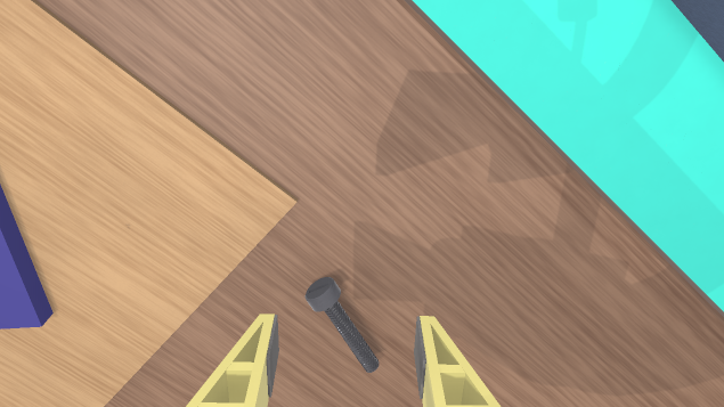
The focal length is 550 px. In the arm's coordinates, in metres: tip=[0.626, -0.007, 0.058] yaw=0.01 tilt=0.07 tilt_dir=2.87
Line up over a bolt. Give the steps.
Bolt: pixel (326, 301)
Going straight down, the gripper lands at: (361, 204)
Offset right in the image: about -0.013 m
Offset up in the image: about -0.041 m
Image right, in the arm's axes = (cos(yaw), sin(yaw)) = (cos(0.01), sin(0.01)) = (1.000, 0.010)
Image up, in the arm's axes = (-sin(yaw), cos(yaw)) = (-0.010, 1.000)
Move = offset right * image right + offset up * image up = -0.013 * (1.000, 0.010) + (-0.041) * (-0.010, 1.000) = (-0.013, -0.041) m
New position = tip + move = (0.626, -0.007) + (-0.013, -0.041) = (0.613, -0.048) m
Length of the move = sqrt((-0.013)^2 + (-0.041)^2) = 0.043 m
Lined up before moving (within 0.02 m)? 0.043 >= 0.02, so no
